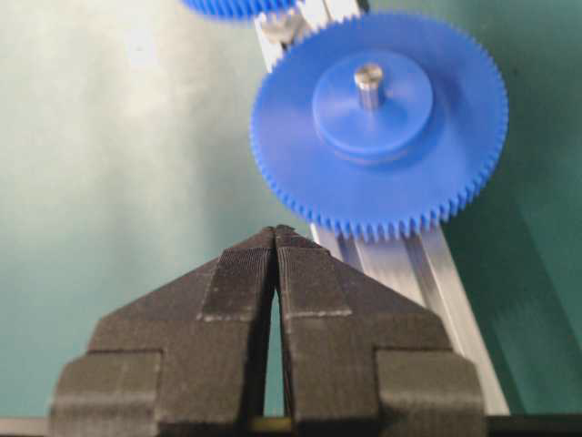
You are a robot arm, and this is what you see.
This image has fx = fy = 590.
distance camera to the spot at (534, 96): 12.5 in
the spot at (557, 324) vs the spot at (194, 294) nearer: the spot at (194, 294)
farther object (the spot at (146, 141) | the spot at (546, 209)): the spot at (146, 141)
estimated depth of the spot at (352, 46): 11.5 in
